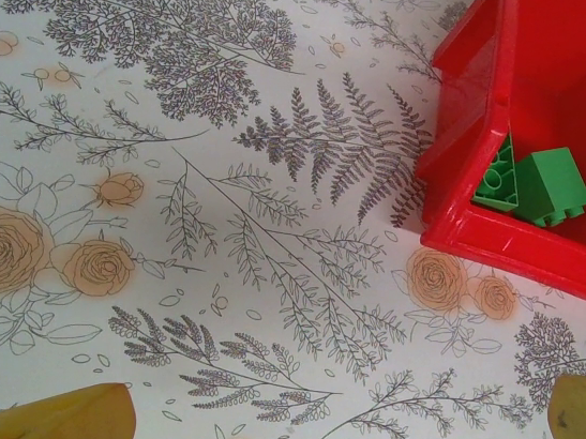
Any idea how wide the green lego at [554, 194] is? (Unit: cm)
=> 3.9
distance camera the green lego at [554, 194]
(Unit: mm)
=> 246
